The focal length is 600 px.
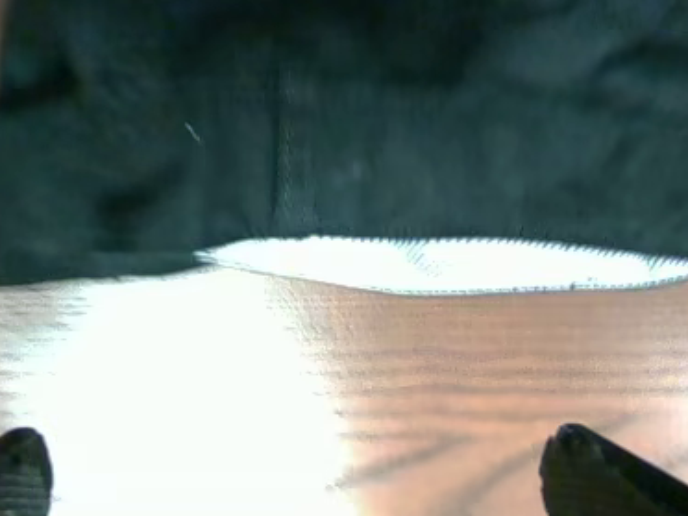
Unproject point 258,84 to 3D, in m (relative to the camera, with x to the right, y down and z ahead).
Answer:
(-0.025, -0.051, 0.174)

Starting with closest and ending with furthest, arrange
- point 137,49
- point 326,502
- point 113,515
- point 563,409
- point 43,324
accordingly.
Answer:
point 137,49
point 43,324
point 113,515
point 326,502
point 563,409

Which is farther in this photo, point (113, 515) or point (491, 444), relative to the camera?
point (491, 444)

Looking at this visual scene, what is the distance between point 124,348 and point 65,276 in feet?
0.11

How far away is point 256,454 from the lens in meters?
0.23

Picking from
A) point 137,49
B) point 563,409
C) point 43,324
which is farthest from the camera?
point 563,409

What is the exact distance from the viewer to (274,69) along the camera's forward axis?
0.17 meters

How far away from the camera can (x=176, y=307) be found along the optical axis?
20.2cm

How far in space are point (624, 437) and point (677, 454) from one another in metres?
0.04

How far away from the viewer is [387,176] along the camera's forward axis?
18.9 cm

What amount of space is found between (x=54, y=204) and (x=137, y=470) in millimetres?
103

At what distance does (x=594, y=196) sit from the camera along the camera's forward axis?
213mm

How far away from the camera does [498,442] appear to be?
0.27 metres

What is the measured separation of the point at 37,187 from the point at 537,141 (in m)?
0.16

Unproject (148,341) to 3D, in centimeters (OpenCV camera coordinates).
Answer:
(-6.7, 2.9, 20.3)

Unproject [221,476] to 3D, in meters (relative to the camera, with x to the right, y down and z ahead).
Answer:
(-0.047, 0.083, 0.228)

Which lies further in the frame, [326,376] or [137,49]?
[326,376]

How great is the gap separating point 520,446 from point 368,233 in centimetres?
13.5

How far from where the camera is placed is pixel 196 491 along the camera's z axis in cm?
22.7

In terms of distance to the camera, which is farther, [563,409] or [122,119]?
[563,409]

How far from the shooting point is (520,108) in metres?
0.19

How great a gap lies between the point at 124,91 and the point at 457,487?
0.688 feet

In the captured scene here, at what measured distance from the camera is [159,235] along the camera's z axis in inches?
7.33
